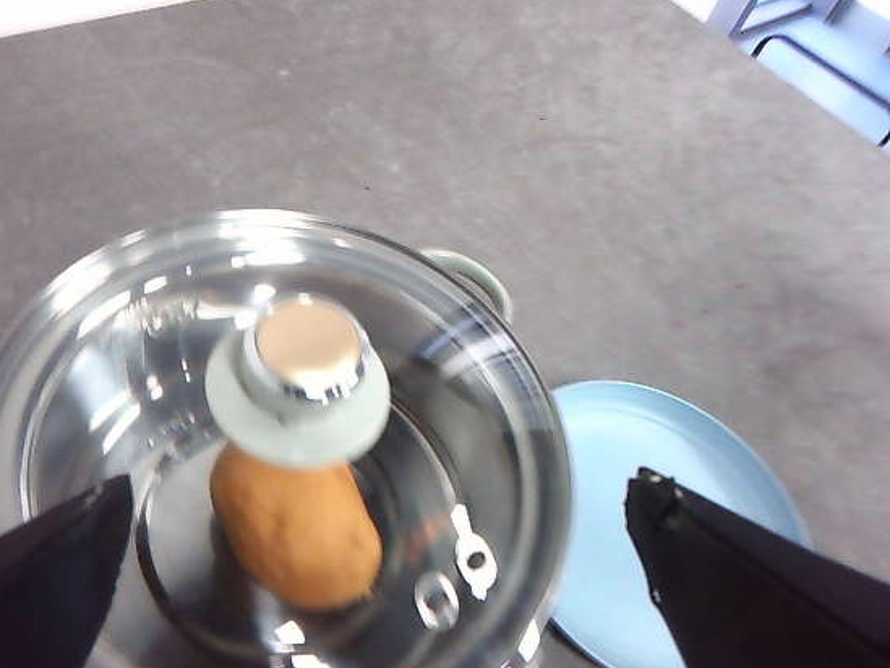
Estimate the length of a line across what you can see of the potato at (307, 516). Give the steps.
Physical span ≈ 6.3 cm
Edges: (232, 549), (360, 494)
Span in the image = √((360 − 232)² + (549 − 494)²) = 139 px
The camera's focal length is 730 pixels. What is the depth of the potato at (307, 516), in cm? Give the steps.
Depth = focal length × physical span / span in the image = 730 × 6.3 / 139 = 33.1 cm
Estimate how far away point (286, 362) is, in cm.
26.1
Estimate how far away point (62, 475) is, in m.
0.307
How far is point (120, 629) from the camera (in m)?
0.317
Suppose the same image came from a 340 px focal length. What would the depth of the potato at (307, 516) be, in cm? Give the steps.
Depth = focal length × physical span / span in the image = 340 × 6.3 / 139 = 15.4 cm
